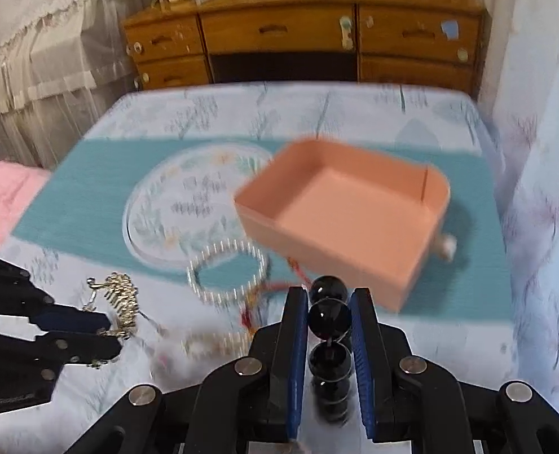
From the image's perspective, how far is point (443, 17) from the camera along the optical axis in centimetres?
71.4

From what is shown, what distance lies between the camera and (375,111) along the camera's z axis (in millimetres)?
469

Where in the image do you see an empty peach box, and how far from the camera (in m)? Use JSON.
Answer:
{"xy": [346, 212], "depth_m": 0.349}

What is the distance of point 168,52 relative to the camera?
42.07 inches

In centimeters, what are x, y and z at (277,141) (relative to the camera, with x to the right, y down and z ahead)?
(-0.4, -11.3, 45.1)

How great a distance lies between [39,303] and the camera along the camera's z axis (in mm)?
180

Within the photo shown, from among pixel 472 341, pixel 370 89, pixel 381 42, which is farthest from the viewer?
pixel 381 42

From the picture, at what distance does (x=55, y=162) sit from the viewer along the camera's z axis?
5.035ft

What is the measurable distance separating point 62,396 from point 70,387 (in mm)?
14

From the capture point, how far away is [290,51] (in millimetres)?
950

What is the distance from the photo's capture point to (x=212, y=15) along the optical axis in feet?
3.042

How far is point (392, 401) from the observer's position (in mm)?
64

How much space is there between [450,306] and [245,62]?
100.6 cm

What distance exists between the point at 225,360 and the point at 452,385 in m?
0.233

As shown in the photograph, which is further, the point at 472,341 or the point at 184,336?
the point at 184,336

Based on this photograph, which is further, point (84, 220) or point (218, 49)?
point (218, 49)

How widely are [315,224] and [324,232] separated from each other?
0.014m

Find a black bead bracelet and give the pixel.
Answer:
[329,319]

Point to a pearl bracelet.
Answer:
(227, 274)

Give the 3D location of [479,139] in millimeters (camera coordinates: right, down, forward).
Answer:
(265, -118, 398)
